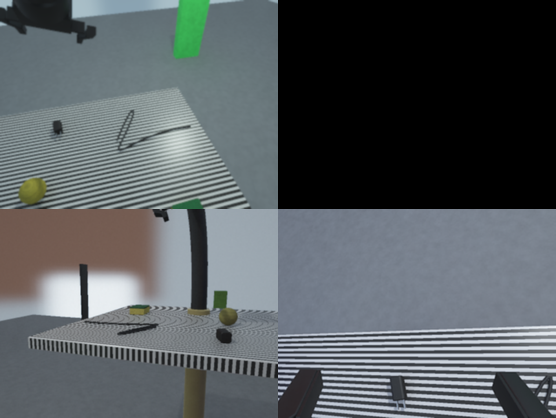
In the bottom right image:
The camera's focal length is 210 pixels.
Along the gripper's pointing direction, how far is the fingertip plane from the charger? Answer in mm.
190 mm

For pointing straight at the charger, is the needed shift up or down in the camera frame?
Down

